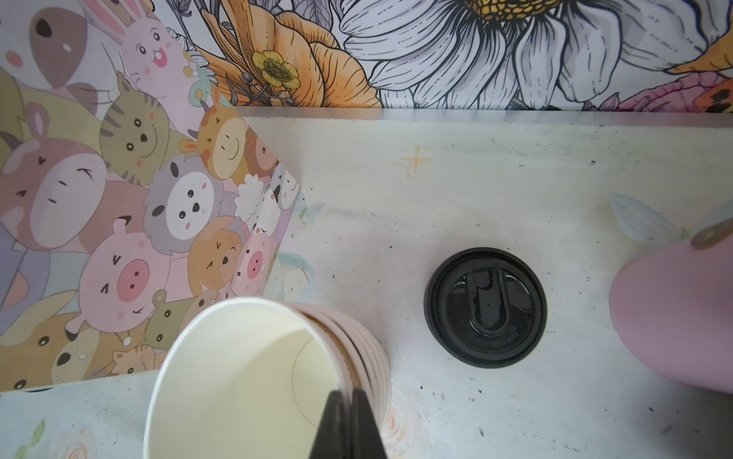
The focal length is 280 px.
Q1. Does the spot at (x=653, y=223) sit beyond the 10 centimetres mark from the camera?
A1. yes

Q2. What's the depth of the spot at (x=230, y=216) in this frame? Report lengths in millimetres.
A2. 245 millimetres

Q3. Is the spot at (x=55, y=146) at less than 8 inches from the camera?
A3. yes

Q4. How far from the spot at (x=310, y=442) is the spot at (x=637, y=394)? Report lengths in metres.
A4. 0.269 metres

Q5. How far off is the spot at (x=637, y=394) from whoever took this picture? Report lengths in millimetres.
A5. 239 millimetres

